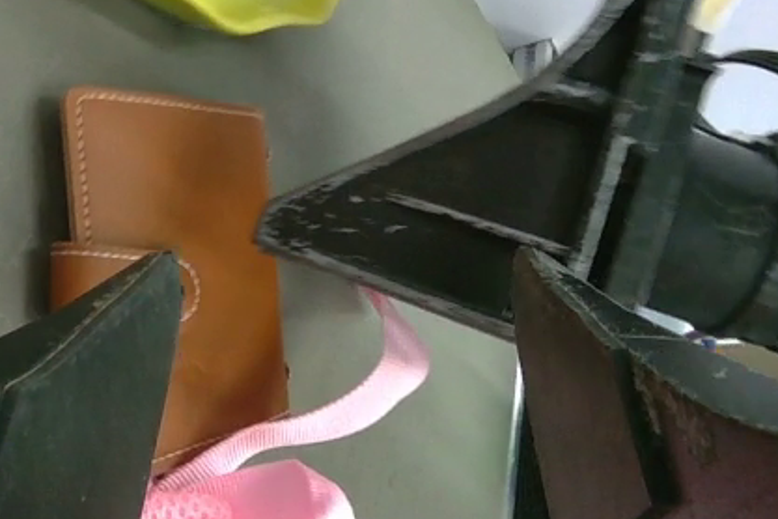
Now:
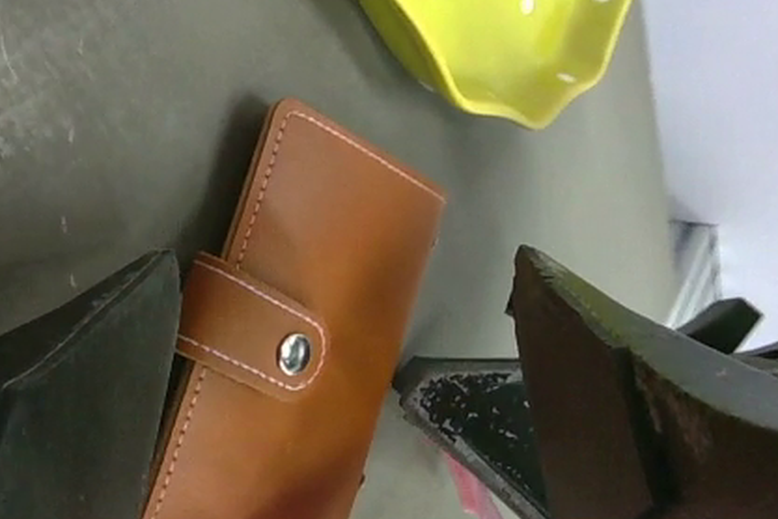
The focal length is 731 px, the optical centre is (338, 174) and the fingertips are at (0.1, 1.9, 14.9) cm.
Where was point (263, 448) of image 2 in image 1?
[181, 377]
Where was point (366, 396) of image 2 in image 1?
[260, 303]
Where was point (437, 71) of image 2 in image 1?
[201, 12]
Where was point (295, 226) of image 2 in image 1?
[129, 190]
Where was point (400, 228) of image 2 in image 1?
[230, 155]
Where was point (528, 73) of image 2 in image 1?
out of view
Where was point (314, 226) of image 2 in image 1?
[147, 184]
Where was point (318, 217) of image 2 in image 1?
[146, 175]
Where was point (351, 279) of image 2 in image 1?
[201, 214]
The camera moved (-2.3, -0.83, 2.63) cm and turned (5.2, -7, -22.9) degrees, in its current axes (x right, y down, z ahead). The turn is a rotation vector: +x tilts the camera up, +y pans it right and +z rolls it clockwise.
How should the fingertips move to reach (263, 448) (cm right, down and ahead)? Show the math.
In image 1: (181, 377)
Lens distortion: small
Corrected for the turn = (181, 377) rotated by (-5.2, 7, 22.9) degrees = (188, 382)
Disparity in x = 188 - 263 = -75 px
Pixels from centre = 188 - 338 = -150 px
Depth = (focal length * move right - pixels from centre * move ahead) / disparity = (731 * (-2.3) - (-150) * 2.63) / (-75) = (-1681.3 - (-394.5)) / (-75) = -1286.8 / (-75) = 17.2 cm
Right of the camera = (x - centre x) * depth / focal length = (263 - 338) * 17.2 / 731 = -1.8 cm
Down from the camera = (y - centre y) * depth / focal length = (448 - 174) * 17.2 / 731 = 6.4 cm
From the fingertips = (right, down, depth) - fingertips = (-1.8, 6.4, 17.2) - (0.1, 1.9, 14.9) = (-1.9, 4.5, 2.3) cm
Between the fingers? no
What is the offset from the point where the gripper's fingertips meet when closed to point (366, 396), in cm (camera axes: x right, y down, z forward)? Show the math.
In image 1: (260, 303)
Lens distortion: small
Corrected for the turn = (260, 303) rotated by (-5.2, 7, 22.9) degrees = (289, 346)
Disparity in x = 289 - 366 = -77 px
Pixels from centre = 289 - 338 = -49 px
Depth = (focal length * move right - pixels from centre * move ahead) / disparity = (731 * (-2.3) - (-49) * 2.63) / (-77) = (-1681.3 - (-128.87)) / (-77) = -1552.43 / (-77) = 20.2 cm
Right of the camera = (x - centre x) * depth / focal length = (366 - 338) * 20.2 / 731 = 0.8 cm
Down from the camera = (y - centre y) * depth / focal length = (396 - 174) * 20.2 / 731 = 6.1 cm
From the fingertips = (right, down, depth) - fingertips = (0.8, 6.1, 20.2) - (0.1, 1.9, 14.9) = (0.7, 4.2, 5.3) cm
Between the fingers? no
